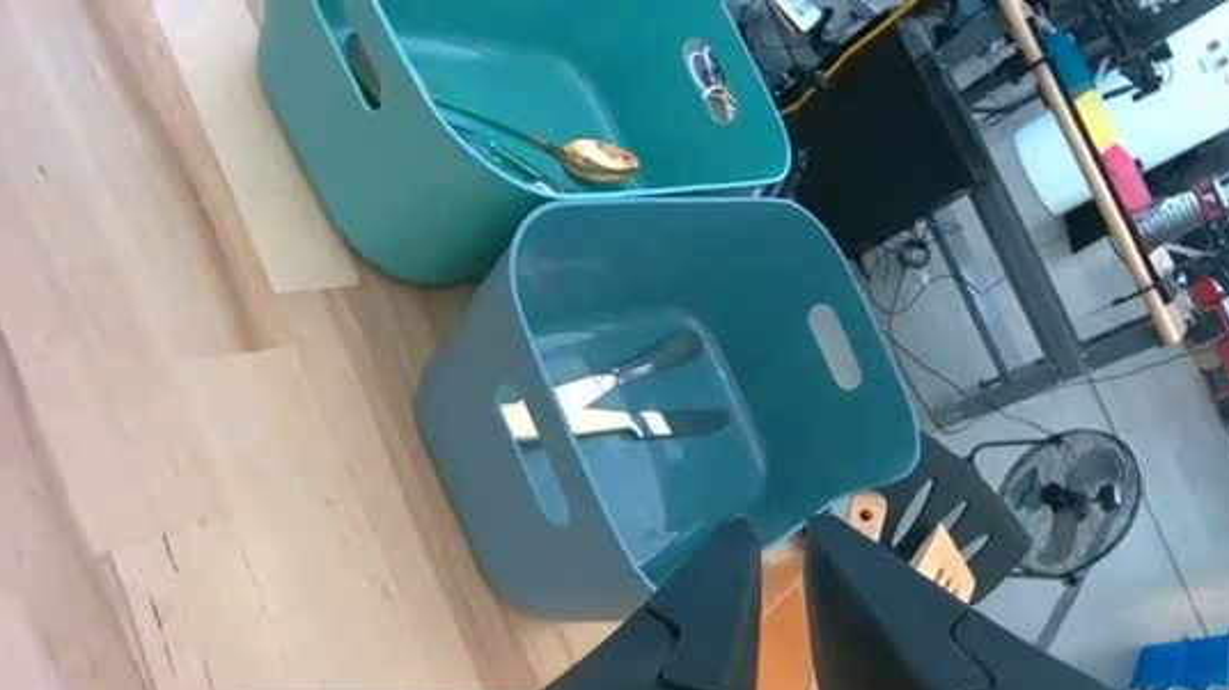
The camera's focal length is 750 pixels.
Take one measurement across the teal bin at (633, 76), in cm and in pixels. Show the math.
Physical span ≈ 29.0 cm
Edges: (292, 142), (787, 142)
Span in the image = 787 - 292 = 495 px
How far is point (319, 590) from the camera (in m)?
0.303
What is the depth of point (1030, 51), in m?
2.315
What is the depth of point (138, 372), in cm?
28.3
